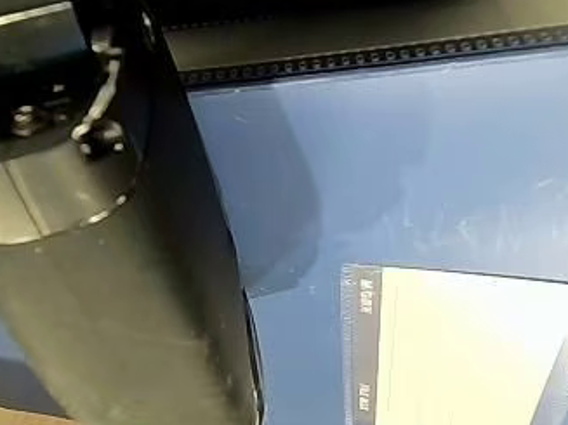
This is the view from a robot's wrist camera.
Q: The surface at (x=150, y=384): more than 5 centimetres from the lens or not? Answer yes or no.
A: yes
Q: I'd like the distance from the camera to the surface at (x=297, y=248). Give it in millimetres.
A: approx. 110 millimetres
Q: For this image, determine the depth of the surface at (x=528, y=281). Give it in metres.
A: approx. 0.110 metres
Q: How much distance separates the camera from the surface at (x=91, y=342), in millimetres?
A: approx. 65 millimetres
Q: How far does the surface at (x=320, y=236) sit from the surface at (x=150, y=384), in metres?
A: approx. 0.047 metres
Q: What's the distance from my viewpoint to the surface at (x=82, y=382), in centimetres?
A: approx. 7.0 centimetres
